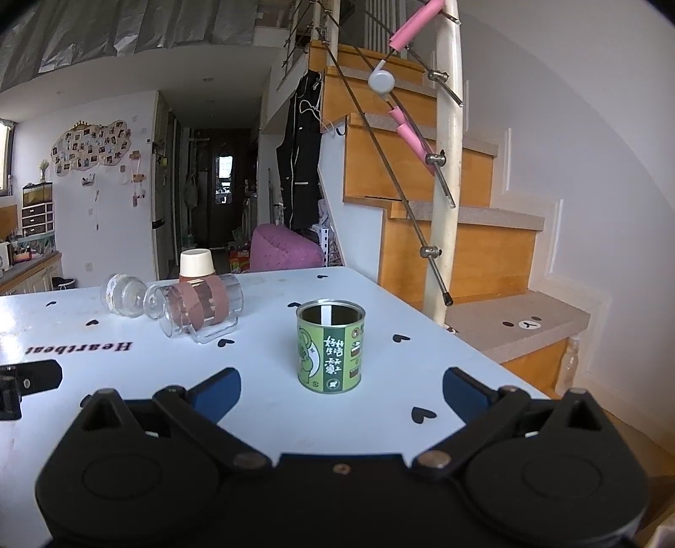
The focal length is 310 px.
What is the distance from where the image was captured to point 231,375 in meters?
0.117

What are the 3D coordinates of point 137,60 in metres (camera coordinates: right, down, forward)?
(-1.409, -1.585, 1.333)

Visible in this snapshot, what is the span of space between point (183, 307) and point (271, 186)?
2.445m

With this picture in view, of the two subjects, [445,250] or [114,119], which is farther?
[114,119]

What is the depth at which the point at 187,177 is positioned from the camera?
3867 millimetres

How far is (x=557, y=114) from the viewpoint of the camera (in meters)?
0.706

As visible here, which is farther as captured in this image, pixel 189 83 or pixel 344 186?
pixel 189 83

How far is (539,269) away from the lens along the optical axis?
87.2 centimetres

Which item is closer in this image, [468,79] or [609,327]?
[609,327]

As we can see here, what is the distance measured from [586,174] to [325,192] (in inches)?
33.10

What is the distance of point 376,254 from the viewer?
2.343 feet

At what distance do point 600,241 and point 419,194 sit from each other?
1.897ft

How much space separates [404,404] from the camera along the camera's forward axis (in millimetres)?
313

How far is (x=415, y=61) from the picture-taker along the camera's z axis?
4.233ft

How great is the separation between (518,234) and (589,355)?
43.4cm

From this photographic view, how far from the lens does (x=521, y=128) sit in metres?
0.852

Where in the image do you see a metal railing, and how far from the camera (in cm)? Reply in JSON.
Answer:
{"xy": [443, 169], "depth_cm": 50.8}

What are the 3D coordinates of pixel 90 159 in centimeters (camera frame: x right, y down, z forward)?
(-234.5, -122.8, 198.1)
